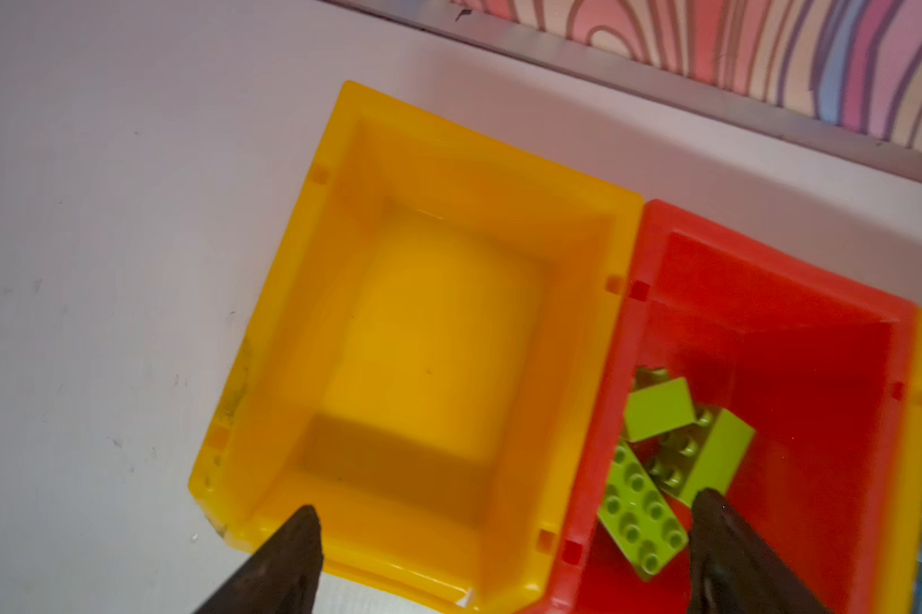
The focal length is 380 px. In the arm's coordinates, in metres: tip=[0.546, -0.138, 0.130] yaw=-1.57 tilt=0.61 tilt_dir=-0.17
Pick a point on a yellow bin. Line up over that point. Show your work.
Yellow bin: pixel (405, 409)
Going straight down, the gripper lands at: (445, 445)
Error right in the picture ~ -0.022 m
Error up in the picture ~ 0.018 m
Picture right, in the arm's axes = (cos(yaw), sin(yaw)) = (cos(-1.57), sin(-1.57)) = (0.001, -1.000)
Picture up, in the arm's axes = (-sin(yaw), cos(yaw)) = (1.000, 0.001)
Move = error right * picture right + error up * picture up = -0.022 * (0.001, -1.000) + 0.018 * (1.000, 0.001) = (0.018, 0.022) m
Goal = tip + move = (0.546, -0.138) + (0.018, 0.022) = (0.564, -0.116) m
Distance to move = sqrt(0.018**2 + 0.022**2) = 0.028 m
Lined up already (within 0.02 m)? 0.028 >= 0.02, so no
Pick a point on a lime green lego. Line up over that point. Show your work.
Lime green lego: pixel (636, 515)
Going straight down, the gripper lands at: (445, 445)
Error right in the picture ~ 0.088 m
Error up in the picture ~ -0.027 m
Picture right, in the arm's axes = (cos(yaw), sin(yaw)) = (cos(-1.57), sin(-1.57)) = (0.001, -1.000)
Picture up, in the arm's axes = (-sin(yaw), cos(yaw)) = (1.000, 0.001)
Move = error right * picture right + error up * picture up = 0.088 * (0.001, -1.000) + (-0.027) * (1.000, 0.001) = (-0.027, -0.088) m
Goal = tip + move = (0.546, -0.138) + (-0.027, -0.088) = (0.519, -0.226) m
Distance to move = sqrt((-0.027)**2 + (-0.088)**2) = 0.092 m
Lined up already (within 0.02 m)? 0.092 >= 0.02, so no
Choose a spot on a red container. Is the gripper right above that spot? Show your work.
Red container: pixel (787, 345)
Going straight down, the gripper lands at: (445, 445)
Error right in the picture ~ 0.172 m
Error up in the picture ~ 0.048 m
Picture right, in the arm's axes = (cos(yaw), sin(yaw)) = (cos(-1.57), sin(-1.57)) = (0.001, -1.000)
Picture up, in the arm's axes = (-sin(yaw), cos(yaw)) = (1.000, 0.001)
Move = error right * picture right + error up * picture up = 0.172 * (0.001, -1.000) + 0.048 * (1.000, 0.001) = (0.048, -0.172) m
Goal = tip + move = (0.546, -0.138) + (0.048, -0.172) = (0.594, -0.310) m
Distance to move = sqrt(0.048**2 + (-0.172)**2) = 0.179 m
Lined up (within 0.02 m)? 0.179 >= 0.02, so no
